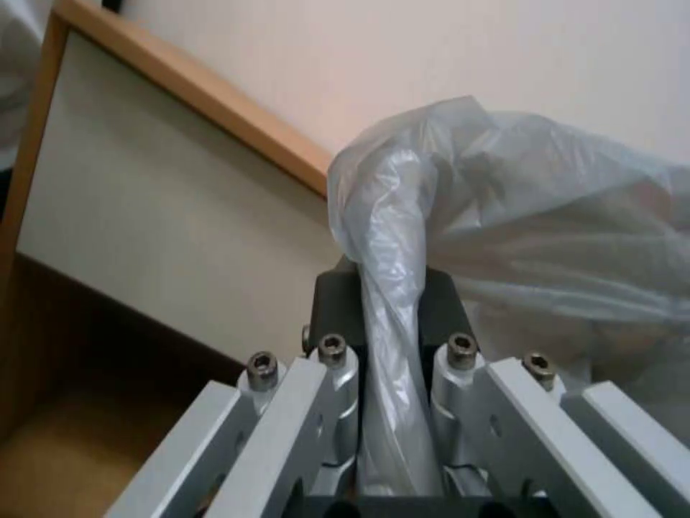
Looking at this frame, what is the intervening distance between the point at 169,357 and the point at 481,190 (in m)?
0.604

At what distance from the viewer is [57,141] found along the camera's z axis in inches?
9.77

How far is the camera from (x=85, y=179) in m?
0.256

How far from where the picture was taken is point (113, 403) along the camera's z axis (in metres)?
0.471

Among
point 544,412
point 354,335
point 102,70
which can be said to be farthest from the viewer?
point 102,70

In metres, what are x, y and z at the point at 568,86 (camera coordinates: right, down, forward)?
(0.403, -0.233, 0.628)

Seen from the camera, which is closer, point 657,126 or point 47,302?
point 47,302

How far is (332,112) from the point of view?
577 millimetres

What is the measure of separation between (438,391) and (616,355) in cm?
10.9

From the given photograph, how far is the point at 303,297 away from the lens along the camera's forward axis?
1.003 ft

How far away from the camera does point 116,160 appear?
0.840ft

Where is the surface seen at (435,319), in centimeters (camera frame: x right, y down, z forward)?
(2.7, 1.4, 10.7)

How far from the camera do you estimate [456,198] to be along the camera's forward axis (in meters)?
0.125

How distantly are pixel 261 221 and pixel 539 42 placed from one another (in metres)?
0.575

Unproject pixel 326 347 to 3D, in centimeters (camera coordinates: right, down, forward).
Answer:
(-0.5, 1.8, 9.6)

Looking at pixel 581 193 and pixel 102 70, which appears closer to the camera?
pixel 581 193

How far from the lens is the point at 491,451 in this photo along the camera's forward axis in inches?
3.26

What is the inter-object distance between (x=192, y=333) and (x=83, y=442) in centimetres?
24.5

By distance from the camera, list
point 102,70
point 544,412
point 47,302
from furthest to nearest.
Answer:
point 47,302, point 102,70, point 544,412

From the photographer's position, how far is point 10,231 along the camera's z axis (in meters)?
0.259

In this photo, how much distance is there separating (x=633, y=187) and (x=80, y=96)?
12.51 inches

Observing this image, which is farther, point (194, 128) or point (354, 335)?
point (194, 128)

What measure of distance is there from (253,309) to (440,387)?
0.232 meters
